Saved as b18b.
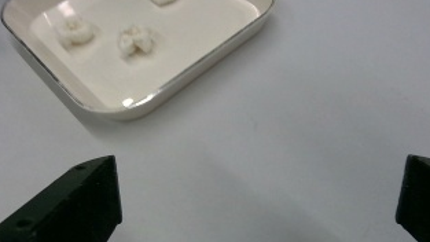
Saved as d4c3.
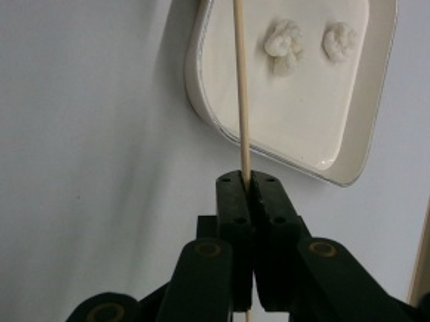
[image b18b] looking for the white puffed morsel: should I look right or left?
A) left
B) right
A) left
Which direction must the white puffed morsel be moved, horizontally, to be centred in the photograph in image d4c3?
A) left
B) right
A) left
